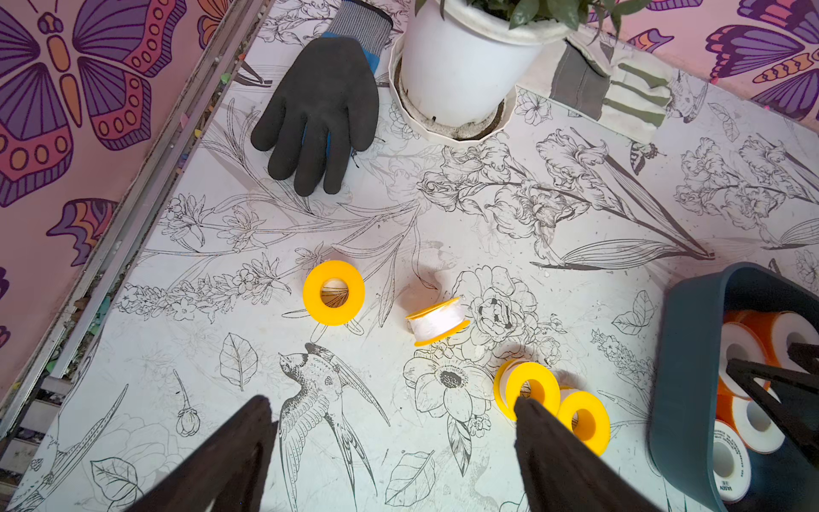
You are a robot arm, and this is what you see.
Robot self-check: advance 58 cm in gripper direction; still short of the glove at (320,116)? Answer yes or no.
no

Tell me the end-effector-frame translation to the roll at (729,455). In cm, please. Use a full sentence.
Reaching the roll at (729,455) means the fingers travel 34.6 cm to the right, 22.4 cm down and 11.4 cm forward.

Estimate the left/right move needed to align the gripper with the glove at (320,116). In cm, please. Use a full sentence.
To line the gripper up with the glove at (320,116), it needs to move 8.2 cm to the left.

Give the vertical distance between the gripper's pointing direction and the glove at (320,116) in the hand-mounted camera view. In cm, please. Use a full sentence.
Seen from the wrist camera, the glove at (320,116) sits off the gripper axis vertically, at 6.9 cm up.

